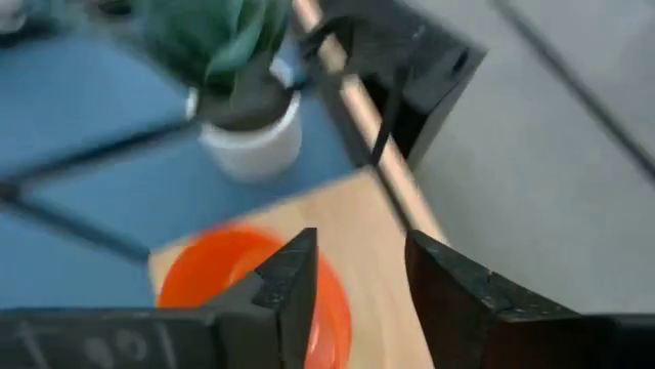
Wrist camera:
Query: wrist view, how much up or down to line the jaws with the potted plant at [212, 39]?
[a] down 0.069 m
[b] up 0.069 m
Result: b
Query: State the lateral offset of the potted plant at [212, 39] with respect to the gripper tips.
[a] right 0.082 m
[b] left 0.082 m
Result: b
Query: How far should I advance the hand so its fingertips are level with the potted plant at [212, 39]?
[a] 0.193 m
[b] 0.124 m
Result: b
